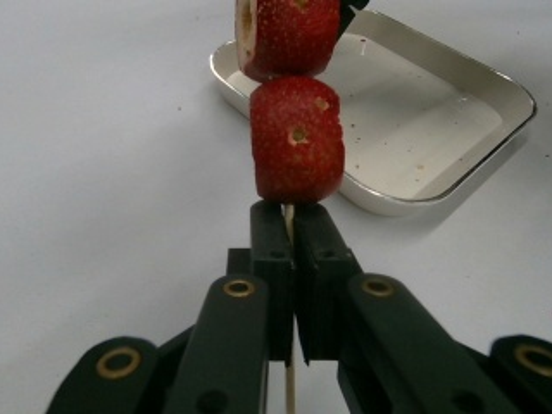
From the viewpoint of this photo, the thin wooden skewer near 288,226 is 10 cm away.
The offset in depth of the point at 194,207 relative to the point at 64,366 is 5 cm.
The point at 263,116 lies at roughly 9 cm from the camera.
